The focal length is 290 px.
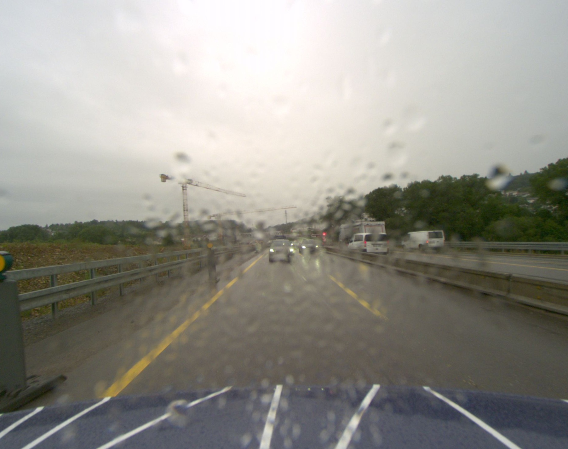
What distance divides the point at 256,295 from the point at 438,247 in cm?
2312

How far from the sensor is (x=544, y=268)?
13.7 meters

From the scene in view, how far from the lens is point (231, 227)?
31.6 meters

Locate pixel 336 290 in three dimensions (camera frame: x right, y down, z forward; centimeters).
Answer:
(167, 210, 908)

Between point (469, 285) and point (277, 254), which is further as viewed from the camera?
point (277, 254)

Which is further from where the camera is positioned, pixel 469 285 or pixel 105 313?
pixel 469 285

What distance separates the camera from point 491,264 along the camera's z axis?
52.3 ft

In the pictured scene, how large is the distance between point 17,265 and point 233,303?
1179 centimetres

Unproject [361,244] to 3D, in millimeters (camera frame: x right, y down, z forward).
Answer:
(5683, 1519, 21055)

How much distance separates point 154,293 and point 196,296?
6.16ft

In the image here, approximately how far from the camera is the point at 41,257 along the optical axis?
14.1 meters

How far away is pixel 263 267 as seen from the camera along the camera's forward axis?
16.9m

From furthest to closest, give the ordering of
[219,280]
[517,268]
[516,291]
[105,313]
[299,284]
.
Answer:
[517,268] → [219,280] → [299,284] → [105,313] → [516,291]

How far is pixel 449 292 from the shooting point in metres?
8.51

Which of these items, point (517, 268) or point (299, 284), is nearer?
point (299, 284)

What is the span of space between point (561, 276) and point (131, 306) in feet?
49.2

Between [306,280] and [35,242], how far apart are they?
14.6m

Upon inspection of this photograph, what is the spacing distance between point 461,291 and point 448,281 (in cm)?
82

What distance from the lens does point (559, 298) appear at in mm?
5213

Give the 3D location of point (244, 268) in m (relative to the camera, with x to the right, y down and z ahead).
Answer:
(-2.24, 2.50, 15.96)

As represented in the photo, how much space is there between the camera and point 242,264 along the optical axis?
61.8 feet

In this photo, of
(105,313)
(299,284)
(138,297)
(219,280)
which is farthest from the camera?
(219,280)

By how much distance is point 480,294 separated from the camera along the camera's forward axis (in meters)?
7.30
